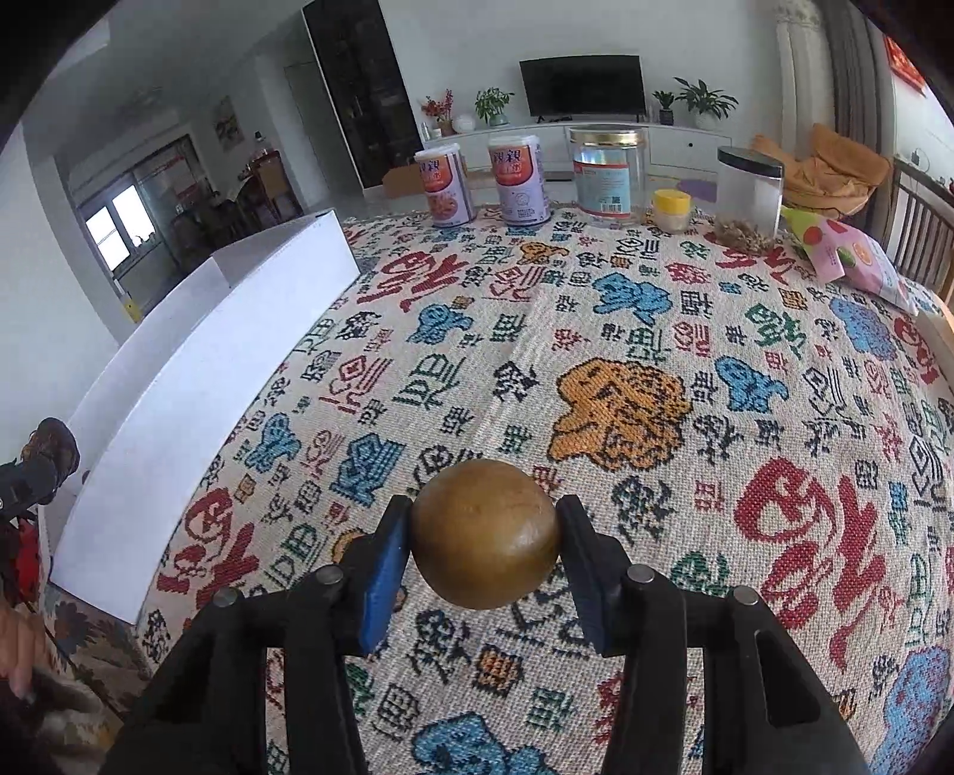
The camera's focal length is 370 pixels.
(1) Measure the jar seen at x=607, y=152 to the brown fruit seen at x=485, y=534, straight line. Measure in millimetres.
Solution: About 425 millimetres, straight-line.
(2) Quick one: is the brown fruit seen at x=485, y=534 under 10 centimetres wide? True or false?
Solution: True.
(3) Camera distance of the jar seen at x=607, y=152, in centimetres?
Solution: About 32.4 centimetres from the camera.
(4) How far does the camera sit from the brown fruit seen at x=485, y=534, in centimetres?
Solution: The brown fruit seen at x=485, y=534 sits about 9.2 centimetres away.
